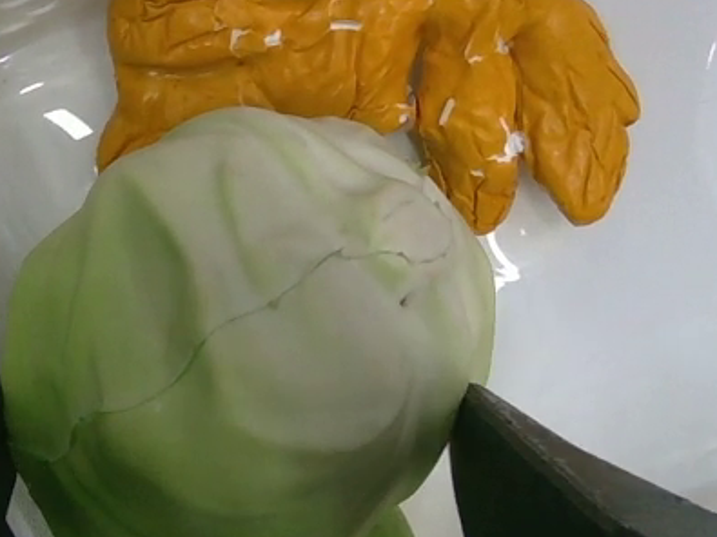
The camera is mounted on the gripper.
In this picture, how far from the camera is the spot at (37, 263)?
Roughly 12.2 centimeters from the viewpoint.
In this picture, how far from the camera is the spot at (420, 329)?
Roughly 12.4 centimeters from the viewpoint.
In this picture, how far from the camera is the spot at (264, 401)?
Roughly 11.0 centimeters from the viewpoint.
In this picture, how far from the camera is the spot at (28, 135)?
Roughly 19.7 centimeters from the viewpoint.
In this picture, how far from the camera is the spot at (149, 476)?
Roughly 11.1 centimeters from the viewpoint.
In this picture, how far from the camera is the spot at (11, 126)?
Roughly 19.6 centimeters from the viewpoint.
